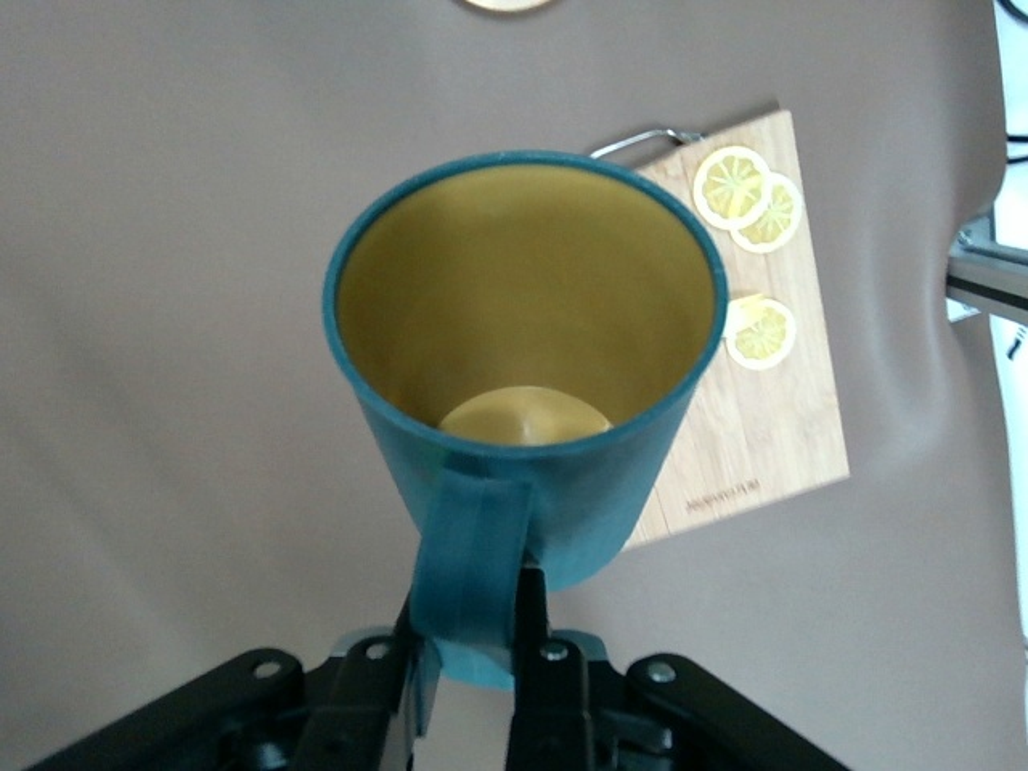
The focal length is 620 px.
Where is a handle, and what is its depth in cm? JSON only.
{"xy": [476, 526], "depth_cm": 11.1}
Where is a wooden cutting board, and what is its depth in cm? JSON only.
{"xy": [758, 440], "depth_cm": 55.7}
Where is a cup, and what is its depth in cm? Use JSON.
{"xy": [526, 301], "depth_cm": 17.9}
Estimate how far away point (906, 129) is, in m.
0.472
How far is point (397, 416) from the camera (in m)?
0.111
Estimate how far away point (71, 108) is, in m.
0.437
